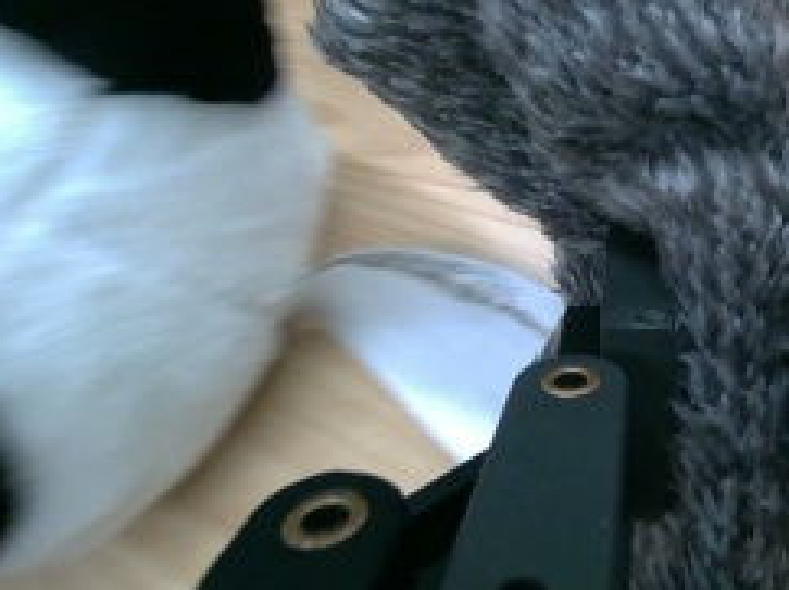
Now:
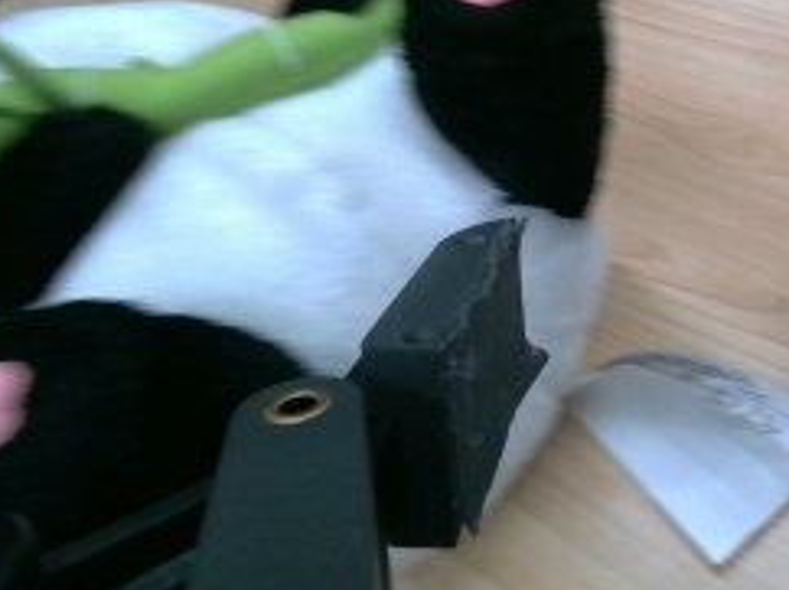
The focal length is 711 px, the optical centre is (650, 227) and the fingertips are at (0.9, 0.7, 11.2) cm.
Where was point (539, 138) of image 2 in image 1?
[120, 2]
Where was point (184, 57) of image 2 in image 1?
out of view
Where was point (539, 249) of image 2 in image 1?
[175, 142]
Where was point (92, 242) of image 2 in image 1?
out of view
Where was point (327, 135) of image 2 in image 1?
out of view
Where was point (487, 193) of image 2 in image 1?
[74, 85]
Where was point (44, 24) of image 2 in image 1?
out of view
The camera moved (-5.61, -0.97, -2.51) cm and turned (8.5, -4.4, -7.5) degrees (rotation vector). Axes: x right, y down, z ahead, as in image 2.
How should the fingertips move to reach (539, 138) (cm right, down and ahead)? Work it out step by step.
In image 1: (120, 2)
Lens distortion: small
Corrected for the turn = (120, 2) rotated by (-8.5, 4.4, 7.5) degrees = (243, 64)
Parallax in x = 243 - 539 = -296 px
Pixels from centre = 243 - 650 = -407 px
Depth = (focal length × move right - pixels from centre × move ahead) / parallax = (711 × (-5.61) - (-407) × (-2.51)) / (-296) = (-3988.71 - 1021.57) / (-296) = -5010.28 / (-296) = 16.9 cm
Right of the camera = (x - centre x) × depth / focal length = (539 - 650) × 16.9 / 711 = -2.6 cm
Down from the camera = (y - centre y) × depth / focal length = (138 - 227) × 16.9 / 711 = -2.1 cm
From the fingertips = (right, down, depth) - fingertips = (-2.6, -2.1, 16.9) - (0.9, 0.7, 11.2) = (-3.5, -2.8, 5.7) cm
Between the fingers? no
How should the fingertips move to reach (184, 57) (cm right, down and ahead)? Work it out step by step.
In image 1: out of view, so can't triangulate
Depth by eye ≈ 16.7 cm
Right of the camera ≈ -11.1 cm
Down from the camera ≈ -4.0 cm
From the fingertips = (right, down, depth) - fingertips = (-11.1, -4.0, 16.7) - (0.9, 0.7, 11.2) = (-12.0, -4.7, 5.5) cm
Between the fingers? no
